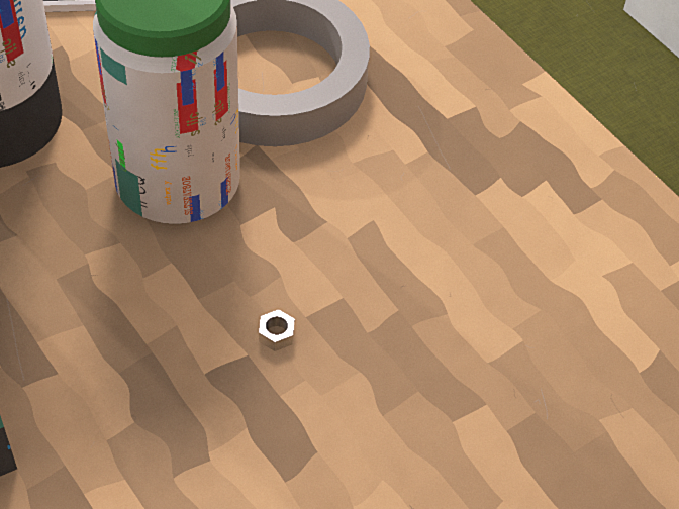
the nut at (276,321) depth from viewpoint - 23.8 inches
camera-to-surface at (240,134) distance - 26.5 inches
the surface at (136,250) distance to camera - 24.8 inches
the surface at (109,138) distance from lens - 24.2 inches
